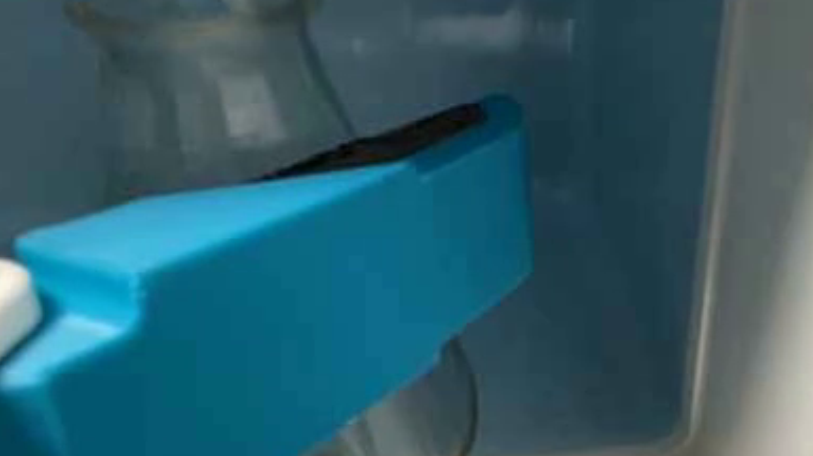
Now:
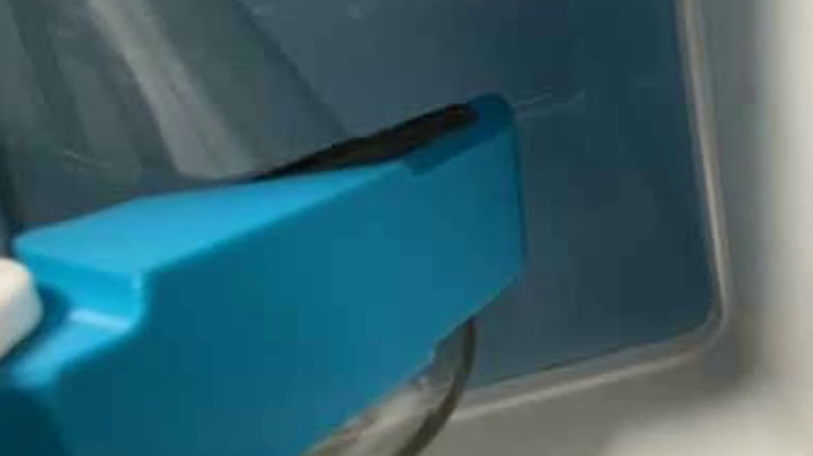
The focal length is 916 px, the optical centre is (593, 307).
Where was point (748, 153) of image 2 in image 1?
[753, 322]
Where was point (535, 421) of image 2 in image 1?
out of view
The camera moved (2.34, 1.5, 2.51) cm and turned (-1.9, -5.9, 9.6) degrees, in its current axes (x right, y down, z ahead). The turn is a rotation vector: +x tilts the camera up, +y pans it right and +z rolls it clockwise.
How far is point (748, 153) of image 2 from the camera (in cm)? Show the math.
In image 1: (753, 322)
Lens distortion: small
With the camera's turn undone = (753, 322) rotated by (1.9, 5.9, -9.6) degrees = (850, 256)
Shift in y = 256 − 153 = 103 px
Pixels from centre = 256 − 307 = -51 px
Depth = (focal length × move down − pixels from centre × move ahead) / shift = (916 × 1.5 − (-51) × 2.51) / 103 = (1374 − (-128.01)) / 103 = 1502.01 / 103 = 14.6 cm
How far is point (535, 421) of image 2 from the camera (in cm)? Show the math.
In image 1: out of view, so can't triangulate
Depth by eye ≈ 18.8 cm
